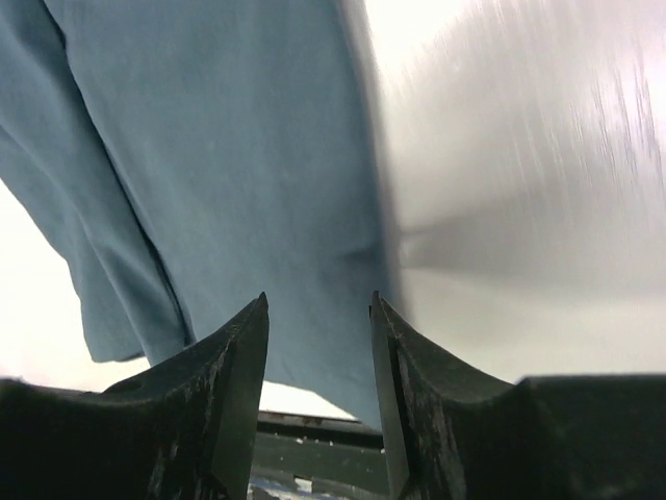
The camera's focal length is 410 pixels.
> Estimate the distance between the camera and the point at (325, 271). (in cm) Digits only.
17.0
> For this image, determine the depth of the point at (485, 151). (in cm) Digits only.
12.5
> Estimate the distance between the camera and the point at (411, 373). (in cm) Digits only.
8.0
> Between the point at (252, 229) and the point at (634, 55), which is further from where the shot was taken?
point at (252, 229)
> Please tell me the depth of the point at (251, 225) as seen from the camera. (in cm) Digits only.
17.5
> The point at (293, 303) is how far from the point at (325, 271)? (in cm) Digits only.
2.8
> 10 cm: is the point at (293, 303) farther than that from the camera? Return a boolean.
True
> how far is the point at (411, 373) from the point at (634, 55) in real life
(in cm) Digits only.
9.5
